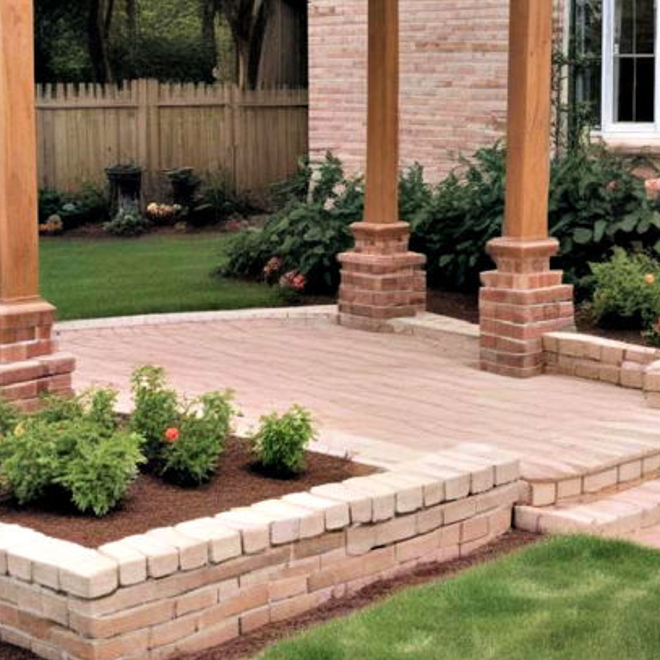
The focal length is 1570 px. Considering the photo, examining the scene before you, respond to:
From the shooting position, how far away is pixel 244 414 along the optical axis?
8.09 metres

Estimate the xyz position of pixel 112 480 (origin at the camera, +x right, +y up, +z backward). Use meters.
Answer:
(-0.82, -0.57, -5.98)

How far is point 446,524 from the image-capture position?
6344 millimetres

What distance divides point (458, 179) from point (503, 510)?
701 centimetres

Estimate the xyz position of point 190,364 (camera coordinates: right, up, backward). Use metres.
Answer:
(-0.85, -0.21, -9.66)

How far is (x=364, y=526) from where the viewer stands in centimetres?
598

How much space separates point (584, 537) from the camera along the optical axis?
6471 millimetres

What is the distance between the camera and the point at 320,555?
5.82m

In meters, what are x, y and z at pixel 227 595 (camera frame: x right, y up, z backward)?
(-0.36, -0.93, -5.50)

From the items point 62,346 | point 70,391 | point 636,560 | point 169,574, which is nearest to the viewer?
point 169,574

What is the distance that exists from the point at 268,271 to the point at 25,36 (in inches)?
221

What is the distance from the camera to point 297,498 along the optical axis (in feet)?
19.5

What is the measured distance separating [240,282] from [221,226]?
5.87 m

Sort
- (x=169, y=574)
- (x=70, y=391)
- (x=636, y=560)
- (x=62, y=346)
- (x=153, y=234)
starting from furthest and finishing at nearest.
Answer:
(x=153, y=234)
(x=62, y=346)
(x=70, y=391)
(x=636, y=560)
(x=169, y=574)

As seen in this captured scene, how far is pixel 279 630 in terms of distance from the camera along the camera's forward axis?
5.60m

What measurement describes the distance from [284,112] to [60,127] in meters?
3.07

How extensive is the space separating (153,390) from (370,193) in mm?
4641

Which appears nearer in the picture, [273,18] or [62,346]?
[62,346]

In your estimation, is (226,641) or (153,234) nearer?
(226,641)

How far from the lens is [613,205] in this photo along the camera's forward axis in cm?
1130

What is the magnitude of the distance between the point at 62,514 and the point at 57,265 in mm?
9584

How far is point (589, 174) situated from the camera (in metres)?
11.5

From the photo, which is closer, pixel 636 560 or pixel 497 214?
pixel 636 560
